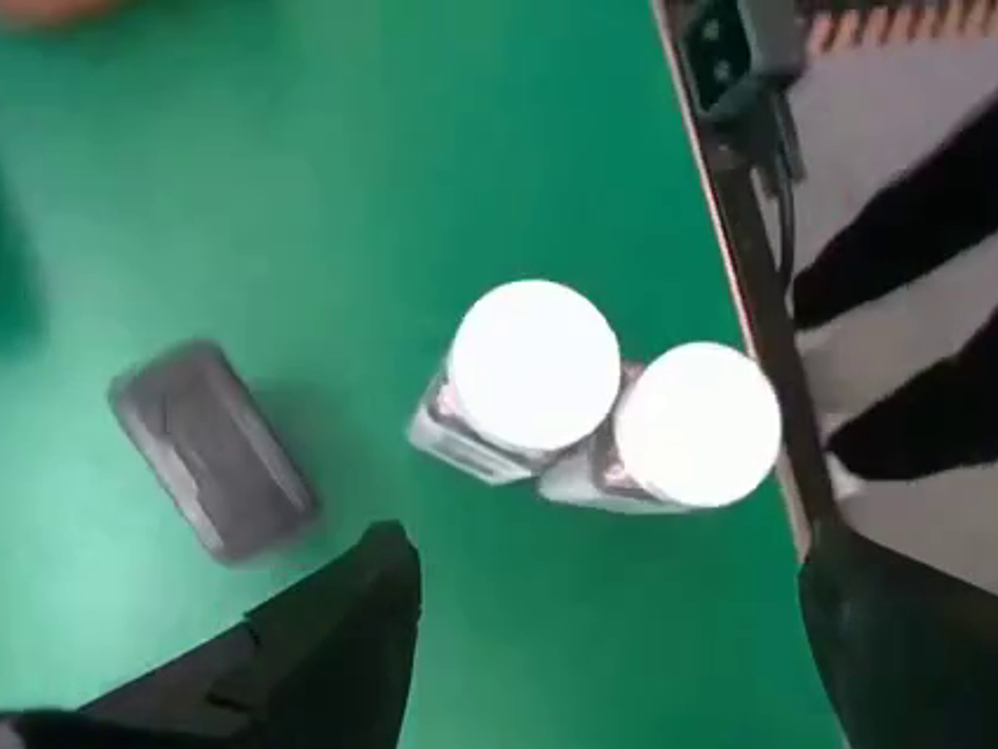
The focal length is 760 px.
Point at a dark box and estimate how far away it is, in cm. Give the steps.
Pixel: (214, 447)
Endpoints: (152, 359), (277, 547)
Size in the image = √((277 − 152)² + (547 − 359)²) = 226 px
Actual size ≈ 5.9 cm
Depth = focal length × actual size ÷ size in the image = 760 × 5.9 ÷ 226 = 19.8 cm
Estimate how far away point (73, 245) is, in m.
0.274
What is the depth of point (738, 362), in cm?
21.1
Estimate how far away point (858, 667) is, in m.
0.089
